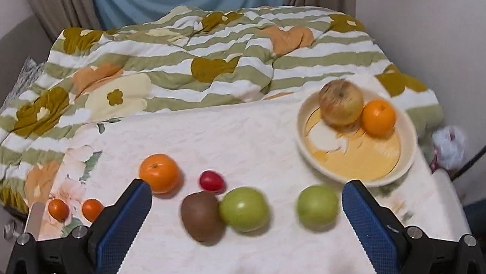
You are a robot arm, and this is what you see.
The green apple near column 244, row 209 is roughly 56 mm across.
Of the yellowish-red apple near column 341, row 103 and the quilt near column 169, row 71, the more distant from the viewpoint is the quilt.
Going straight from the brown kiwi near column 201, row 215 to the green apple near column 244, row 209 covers 49 mm.
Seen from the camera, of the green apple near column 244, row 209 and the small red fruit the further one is the small red fruit.
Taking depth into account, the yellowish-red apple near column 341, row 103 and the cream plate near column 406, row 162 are 130 mm apart.
